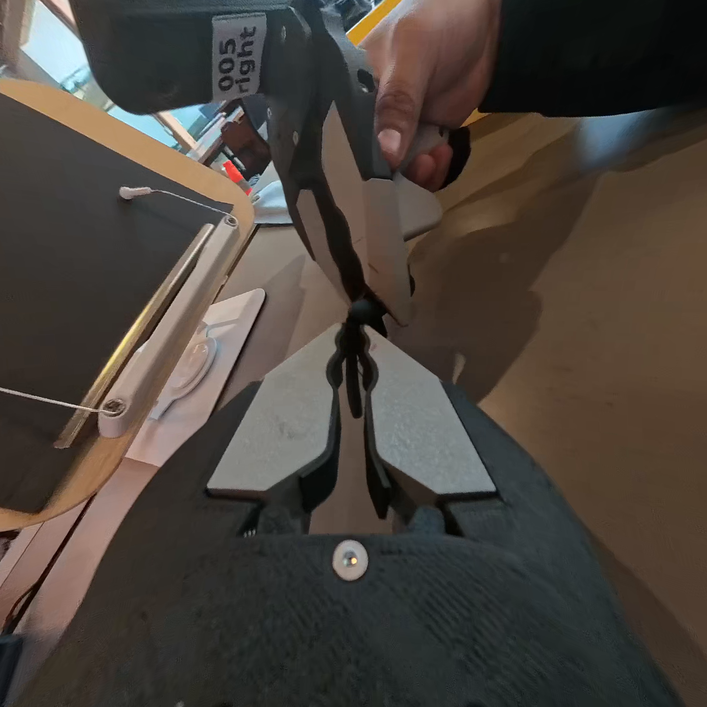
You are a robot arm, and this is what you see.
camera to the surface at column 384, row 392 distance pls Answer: ~0.091 meters
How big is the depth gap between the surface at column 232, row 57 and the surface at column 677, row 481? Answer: ~0.040 meters
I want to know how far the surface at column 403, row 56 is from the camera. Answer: ~0.141 meters
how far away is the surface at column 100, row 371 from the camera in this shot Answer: ~0.207 meters
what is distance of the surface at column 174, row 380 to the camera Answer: ~0.364 meters
